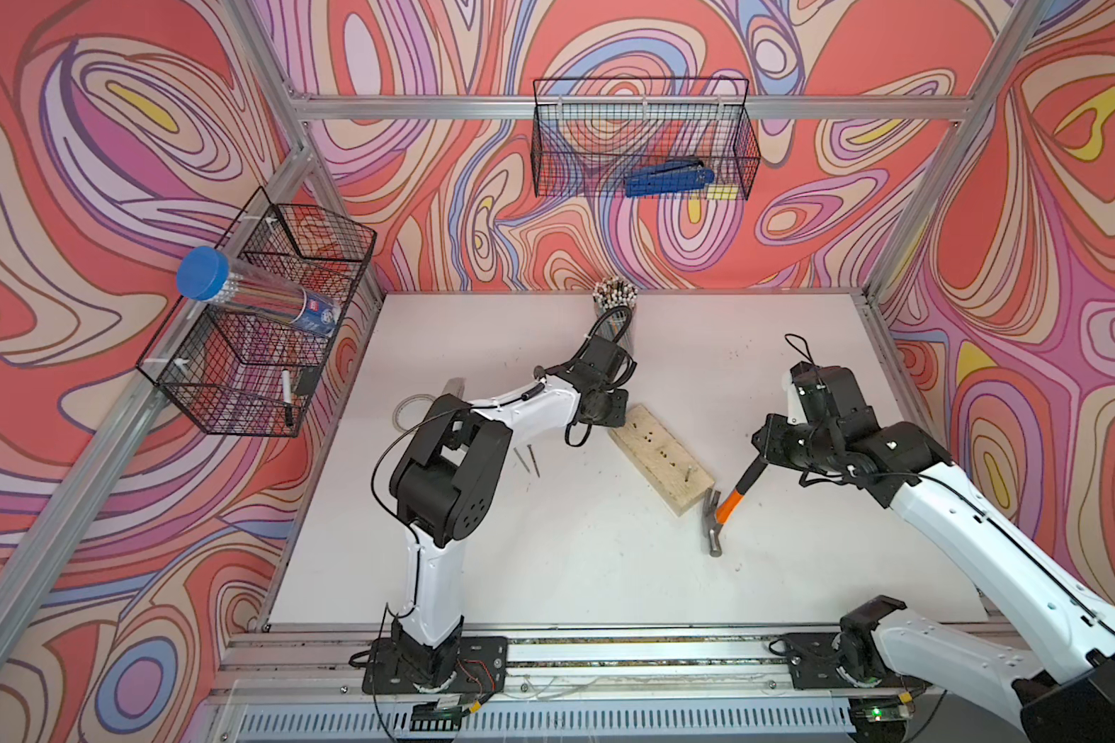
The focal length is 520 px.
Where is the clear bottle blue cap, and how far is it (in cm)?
(205, 273), 63.0 cm
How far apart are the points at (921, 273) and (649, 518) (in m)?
0.77
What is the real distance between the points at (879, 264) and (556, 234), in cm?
75.5
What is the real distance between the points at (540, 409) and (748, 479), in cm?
36.2
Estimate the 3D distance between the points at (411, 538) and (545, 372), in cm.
27.0
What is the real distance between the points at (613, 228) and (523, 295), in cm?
28.5
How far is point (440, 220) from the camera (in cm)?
111.2
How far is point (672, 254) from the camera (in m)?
1.19
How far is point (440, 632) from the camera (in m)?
0.63
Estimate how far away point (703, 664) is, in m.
0.76
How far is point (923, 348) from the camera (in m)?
1.09
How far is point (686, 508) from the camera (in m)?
0.89
